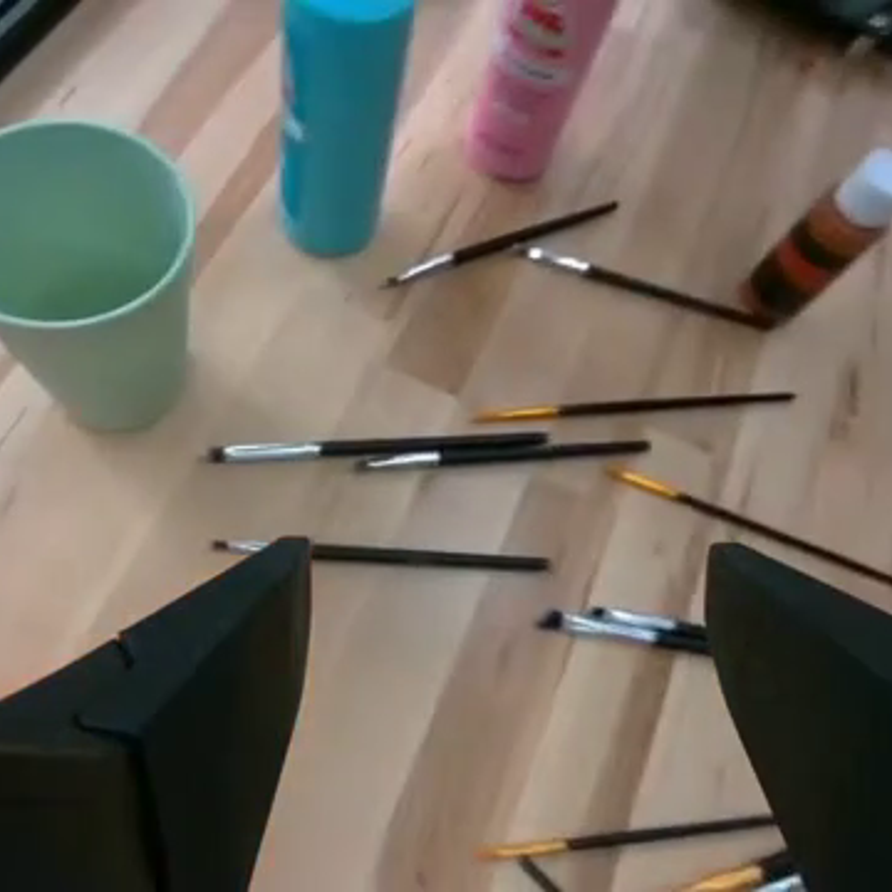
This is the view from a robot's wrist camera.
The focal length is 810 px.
Query: With x increasing rightward in the image, would sorting the list [the white cap at pixel 883,184, the tall pink bottle at pixel 529,100] by ascending x leave it unchanged?
Result: no
Query: If the image were spun a whole turn in its own plane, would the tall pink bottle at pixel 529,100 lie to the left or right of the white cap at pixel 883,184?
Result: left
Query: If I crop the image to keep only what lies right of the gripper, will the teal bottle at pixel 348,60 still be in the crop?
Result: no
